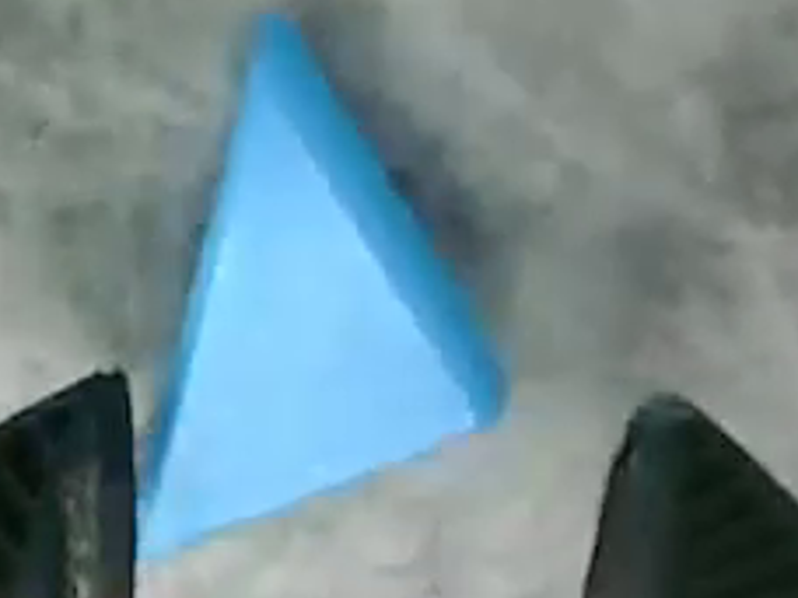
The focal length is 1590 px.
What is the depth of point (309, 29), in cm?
11.0
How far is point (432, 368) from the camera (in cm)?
11.6
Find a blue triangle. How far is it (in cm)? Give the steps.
Position in the image: (306, 305)
Edge pixels: (192, 281), (497, 360)
Size in pixels = sqrt((497 - 192)^2 + (360 - 281)^2) = 315 px
Actual size ≈ 2.4 cm
Depth = focal length * actual size / size in pixels = 1590 * 2.4 / 315 = 12.1 cm
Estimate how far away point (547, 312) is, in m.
0.122
